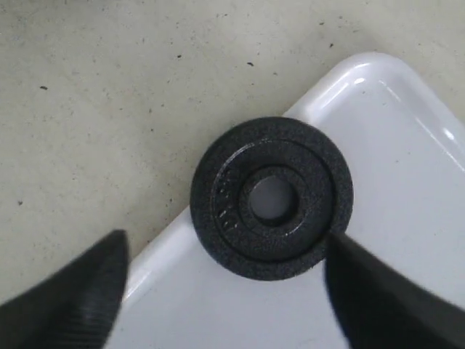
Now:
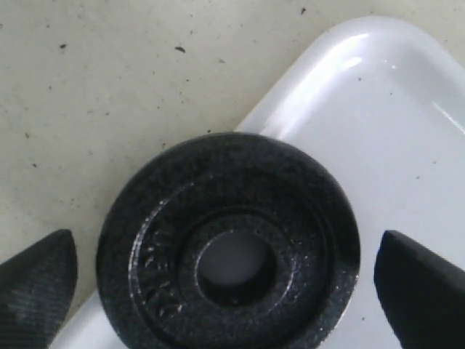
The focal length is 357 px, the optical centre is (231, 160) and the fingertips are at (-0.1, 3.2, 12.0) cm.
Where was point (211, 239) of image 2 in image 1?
[261, 180]
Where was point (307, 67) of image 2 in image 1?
[330, 81]
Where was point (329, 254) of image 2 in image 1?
[333, 201]
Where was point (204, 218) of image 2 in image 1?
[258, 167]
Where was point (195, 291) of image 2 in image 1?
[248, 212]
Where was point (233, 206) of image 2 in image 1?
[276, 162]
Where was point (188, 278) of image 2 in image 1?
[244, 203]
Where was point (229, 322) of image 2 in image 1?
[266, 236]
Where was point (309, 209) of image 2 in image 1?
[323, 169]
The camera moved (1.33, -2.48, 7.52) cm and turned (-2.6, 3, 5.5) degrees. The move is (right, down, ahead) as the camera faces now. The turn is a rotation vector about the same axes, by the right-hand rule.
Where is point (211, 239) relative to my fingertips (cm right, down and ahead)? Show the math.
In image 1: (261, 180)
Lens distortion: small
With the camera's turn undone = (261, 180) rotated by (2.6, -3, -5.5) degrees = (243, 162)
Disparity in y = 162 - 239 = -77 px
Pixels from centre = 162 - 160 = 2 px
Depth = (focal length * move down - pixels from centre * move ahead) / disparity = (357 * (-2.48) - 2 * 7.52) / (-77) = (-885.36 - 15.04) / (-77) = -900.4 / (-77) = 11.7 cm
Right of the camera = (x - centre x) * depth / focal length = (211 - 231) * 11.7 / 357 = -0.7 cm
Down from the camera = (y - centre y) * depth / focal length = (239 - 160) * 11.7 / 357 = 2.6 cm
From the fingertips = (right, down, depth) - fingertips = (-0.7, 2.6, 11.7) - (-0.1, 3.2, 12.0) = (-0.6, -0.6, -0.3) cm
Would the fingertips close on that exact spot? yes
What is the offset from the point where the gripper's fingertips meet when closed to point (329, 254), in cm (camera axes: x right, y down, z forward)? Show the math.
In image 1: (333, 201)
Lens distortion: small
With the camera's turn undone = (333, 201) rotated by (2.6, -3, -5.5) degrees = (315, 175)
Disparity in y = 175 - 254 = -79 px
Pixels from centre = 175 - 160 = 15 px
Depth = (focal length * move down - pixels from centre * move ahead) / disparity = (357 * (-2.48) - 15 * 7.52) / (-79) = (-885.36 - 112.8) / (-79) = -998.16 / (-79) = 12.6 cm
Right of the camera = (x - centre x) * depth / focal length = (329 - 231) * 12.6 / 357 = 3.5 cm
Down from the camera = (y - centre y) * depth / focal length = (254 - 160) * 12.6 / 357 = 3.3 cm
From the fingertips = (right, down, depth) - fingertips = (3.5, 3.3, 12.6) - (-0.1, 3.2, 12.0) = (3.6, 0.1, 0.6) cm
Would the fingertips close on that exact spot? maybe
